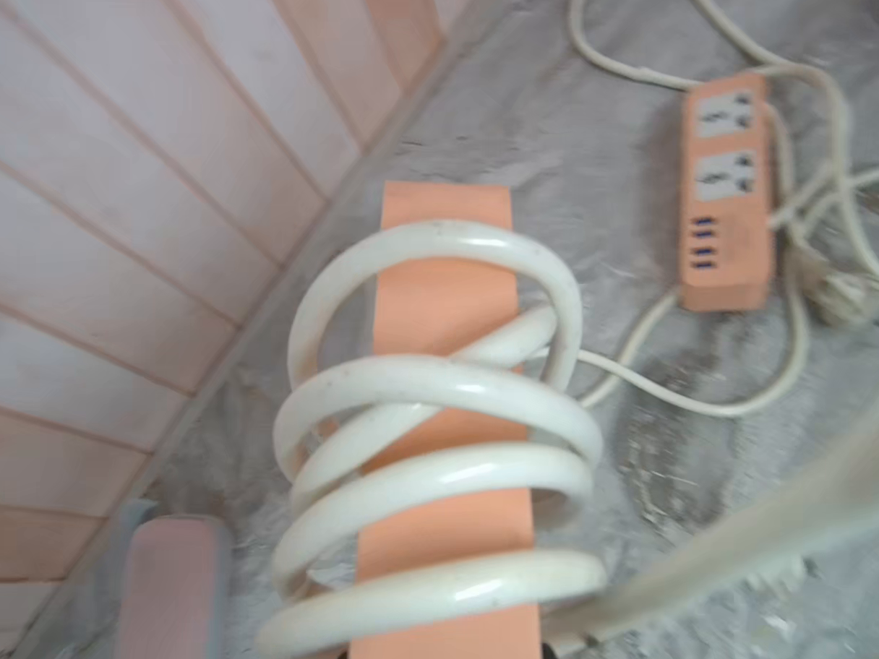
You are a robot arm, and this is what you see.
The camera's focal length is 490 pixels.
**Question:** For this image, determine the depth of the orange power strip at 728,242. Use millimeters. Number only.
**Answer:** 310

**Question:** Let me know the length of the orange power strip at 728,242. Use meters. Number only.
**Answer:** 0.162

